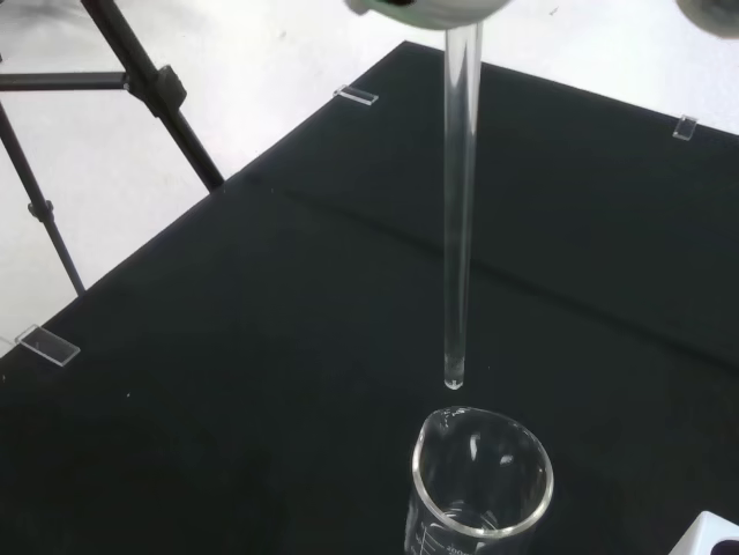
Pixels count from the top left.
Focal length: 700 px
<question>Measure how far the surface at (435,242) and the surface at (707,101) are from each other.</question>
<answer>about 192.6 centimeters</answer>
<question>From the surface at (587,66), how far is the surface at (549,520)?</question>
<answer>about 216.7 centimeters</answer>
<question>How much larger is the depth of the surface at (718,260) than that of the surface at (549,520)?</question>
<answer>about 17.6 centimeters</answer>
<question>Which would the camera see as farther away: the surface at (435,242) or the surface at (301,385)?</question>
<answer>the surface at (435,242)</answer>
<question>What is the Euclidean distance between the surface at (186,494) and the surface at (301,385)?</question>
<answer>about 10.4 centimeters</answer>
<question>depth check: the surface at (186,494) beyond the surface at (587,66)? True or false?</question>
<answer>false</answer>
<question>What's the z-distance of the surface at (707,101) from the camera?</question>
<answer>about 218.4 centimeters</answer>
